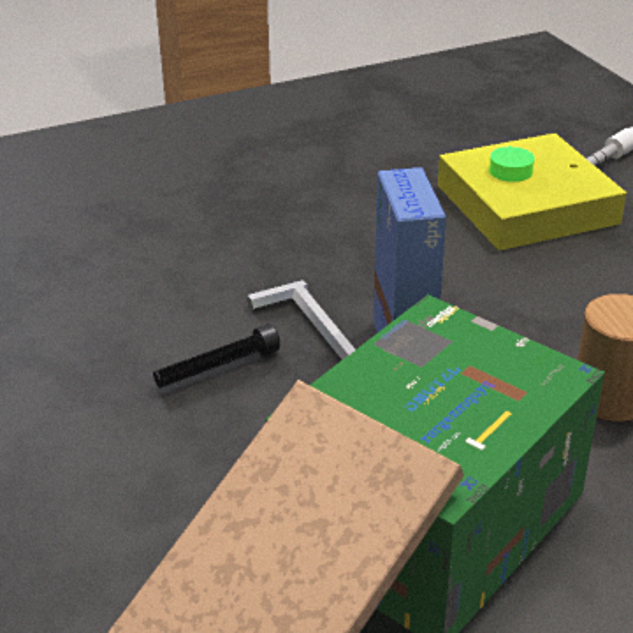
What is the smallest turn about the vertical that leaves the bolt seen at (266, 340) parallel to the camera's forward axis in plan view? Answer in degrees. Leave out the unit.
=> 59
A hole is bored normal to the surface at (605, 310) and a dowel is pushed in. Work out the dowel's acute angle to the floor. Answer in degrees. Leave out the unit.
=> 90
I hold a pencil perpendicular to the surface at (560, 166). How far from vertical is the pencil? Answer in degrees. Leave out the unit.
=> 0
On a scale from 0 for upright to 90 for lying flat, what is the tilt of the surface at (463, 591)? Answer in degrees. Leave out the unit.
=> 0
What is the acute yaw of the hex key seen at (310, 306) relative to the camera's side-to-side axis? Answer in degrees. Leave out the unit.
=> 65
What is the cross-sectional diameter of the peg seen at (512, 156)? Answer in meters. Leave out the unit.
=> 0.02
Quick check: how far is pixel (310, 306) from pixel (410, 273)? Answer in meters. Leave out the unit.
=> 0.07
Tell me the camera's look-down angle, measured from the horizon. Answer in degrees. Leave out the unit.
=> 36
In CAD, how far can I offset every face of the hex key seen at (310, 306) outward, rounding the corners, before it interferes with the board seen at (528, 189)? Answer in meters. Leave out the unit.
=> 0.10
